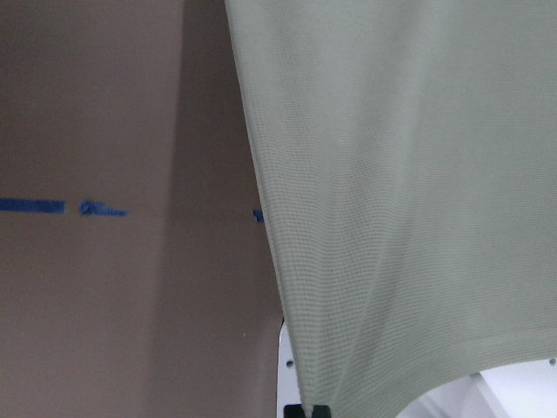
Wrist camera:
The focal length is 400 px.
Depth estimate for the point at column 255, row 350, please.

33.7 centimeters

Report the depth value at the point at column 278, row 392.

34.0 centimeters

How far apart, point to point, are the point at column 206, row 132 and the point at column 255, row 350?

18.3 centimeters

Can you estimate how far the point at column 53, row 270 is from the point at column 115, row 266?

4.6 centimeters

